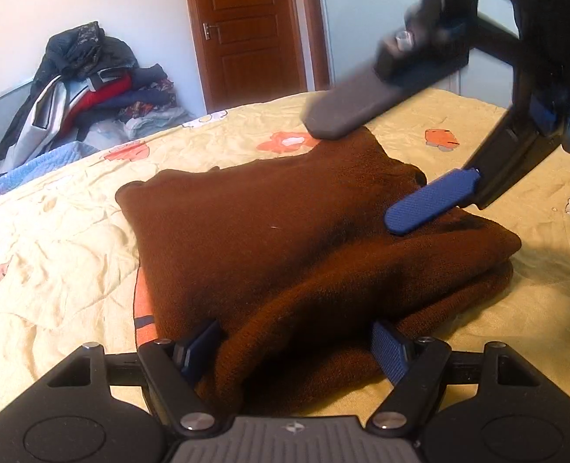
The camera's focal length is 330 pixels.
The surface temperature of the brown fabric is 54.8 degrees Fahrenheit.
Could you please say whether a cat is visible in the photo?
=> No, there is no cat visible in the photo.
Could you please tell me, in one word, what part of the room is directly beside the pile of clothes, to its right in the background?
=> Door
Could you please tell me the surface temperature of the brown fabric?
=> 54.8 degrees Fahrenheit
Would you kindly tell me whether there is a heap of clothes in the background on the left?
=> Yes, there is a heap of clothes in the background on the left.
In this picture, how far from the camera is the brown knit garment at pixel (299, 235) in millimeters?
=> Approximately 174 mm
